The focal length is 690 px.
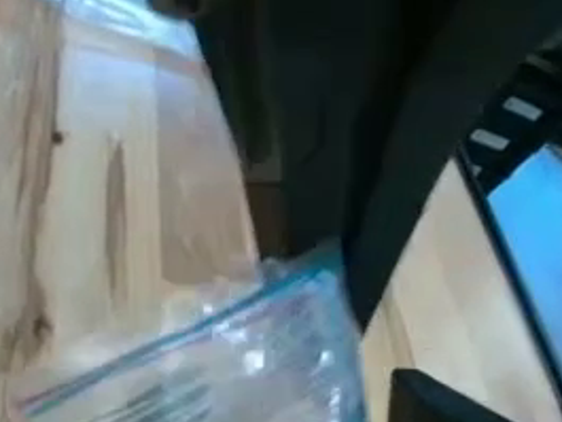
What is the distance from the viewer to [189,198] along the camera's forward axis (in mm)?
334

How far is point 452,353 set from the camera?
35.6cm

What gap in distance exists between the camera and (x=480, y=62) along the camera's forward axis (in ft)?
0.387

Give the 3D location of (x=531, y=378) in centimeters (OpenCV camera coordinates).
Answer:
(13.6, 9.1, 37.4)

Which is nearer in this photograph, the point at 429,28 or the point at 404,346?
the point at 429,28

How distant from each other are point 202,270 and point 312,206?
191 millimetres

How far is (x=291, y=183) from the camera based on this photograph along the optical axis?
117mm

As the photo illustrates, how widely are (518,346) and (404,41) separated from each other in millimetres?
312

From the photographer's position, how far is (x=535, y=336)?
40.6cm

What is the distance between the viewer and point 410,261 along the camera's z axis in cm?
39.2

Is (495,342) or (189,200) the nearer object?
(189,200)

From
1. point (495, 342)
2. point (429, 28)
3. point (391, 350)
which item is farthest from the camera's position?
point (495, 342)

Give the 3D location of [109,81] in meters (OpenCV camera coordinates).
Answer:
(-0.091, -0.067, 0.364)

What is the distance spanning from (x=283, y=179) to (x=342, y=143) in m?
0.012

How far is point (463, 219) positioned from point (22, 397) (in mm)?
316

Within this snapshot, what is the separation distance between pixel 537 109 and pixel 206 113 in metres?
0.439

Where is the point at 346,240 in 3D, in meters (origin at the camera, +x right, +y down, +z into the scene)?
(0.011, 0.005, 0.121)

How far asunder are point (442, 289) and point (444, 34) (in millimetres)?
292

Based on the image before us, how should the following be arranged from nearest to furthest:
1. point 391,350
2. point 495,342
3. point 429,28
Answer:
point 429,28, point 391,350, point 495,342

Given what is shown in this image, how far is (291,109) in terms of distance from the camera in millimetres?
114

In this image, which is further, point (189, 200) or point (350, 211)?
point (189, 200)

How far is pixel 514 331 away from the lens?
1.301ft

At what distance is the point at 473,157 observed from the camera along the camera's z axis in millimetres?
736
